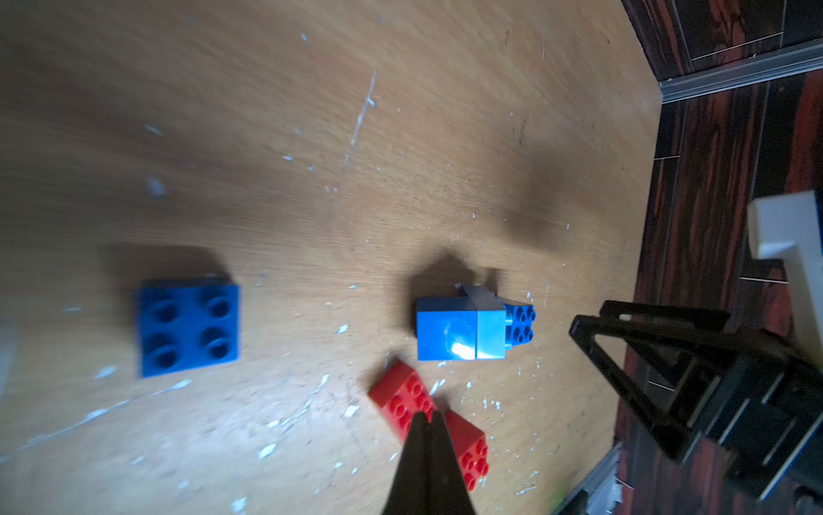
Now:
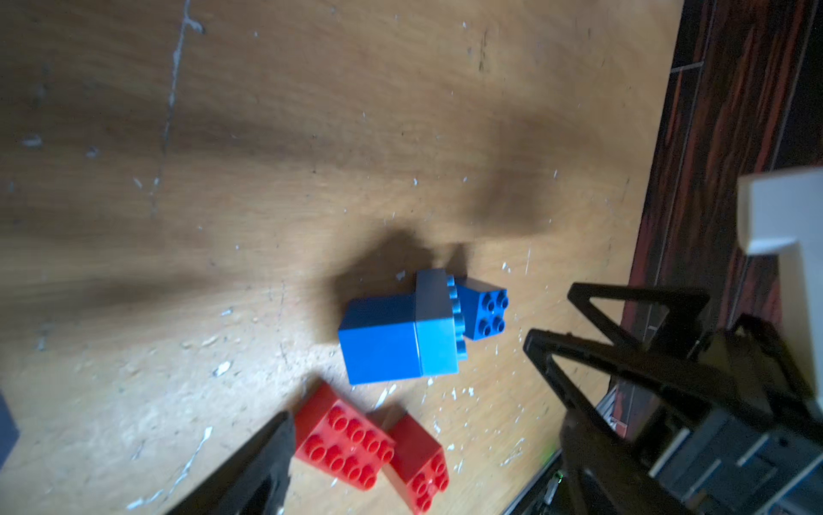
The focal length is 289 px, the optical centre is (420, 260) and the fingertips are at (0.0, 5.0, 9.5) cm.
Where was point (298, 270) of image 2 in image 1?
[397, 265]
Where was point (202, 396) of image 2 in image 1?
[328, 347]
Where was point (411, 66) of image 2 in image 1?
[478, 137]
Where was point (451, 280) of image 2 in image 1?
[492, 294]
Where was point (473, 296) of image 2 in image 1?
[509, 308]
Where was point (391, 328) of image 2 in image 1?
[459, 314]
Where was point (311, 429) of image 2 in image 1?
[395, 391]
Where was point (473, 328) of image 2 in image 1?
[510, 334]
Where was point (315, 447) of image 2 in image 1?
[398, 405]
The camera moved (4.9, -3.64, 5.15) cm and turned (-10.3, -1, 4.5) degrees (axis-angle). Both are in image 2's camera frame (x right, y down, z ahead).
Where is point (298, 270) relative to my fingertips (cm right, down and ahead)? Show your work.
Match in image 1: (397, 265)
Lens distortion: small
Without the rotation = (397, 265) rotated by (10.3, 1, -4.5) degrees = (400, 214)
Disparity in x = 400 − 298 = 102 px
Pixels from centre = 400 − 420 = -20 px
Depth = (focal length × move right − pixels from centre × move ahead) / disparity = (289 × 4.9 − (-20) × 5.15) / 102 = (1416.1 − (-103)) / 102 = 1519.1 / 102 = 14.9 cm
Right of the camera = (x − centre x) × depth / focal length = (298 − 420) × 14.9 / 289 = -6.3 cm
Down from the camera = (y − centre y) × depth / focal length = (270 − 260) × 14.9 / 289 = 0.5 cm
From the fingertips = (right, down, depth) − fingertips = (-6.3, 0.5, 14.9) − (0.0, 5.0, 9.5) = (-6.3, -4.5, 5.4) cm
Would the fingertips close on that exact spot? no
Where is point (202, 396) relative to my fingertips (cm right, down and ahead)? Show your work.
Match in image 1: (328, 347)
Lens distortion: small
Without the rotation = (328, 347) rotated by (10.3, 1, -4.5) degrees = (342, 299)
Disparity in x = 342 − 202 = 140 px
Pixels from centre = 342 − 420 = -78 px
Depth = (focal length × move right − pixels from centre × move ahead) / disparity = (289 × 4.9 − (-78) × 5.15) / 140 = (1416.1 − (-401.7)) / 140 = 1817.8 / 140 = 13.0 cm
Right of the camera ≈ -9.9 cm
Down from the camera ≈ 5.7 cm
From the fingertips = (right, down, depth) − fingertips = (-9.9, 5.7, 13.0) − (0.0, 5.0, 9.5) = (-9.9, 0.7, 3.5) cm
Would the fingertips close on that exact spot? no
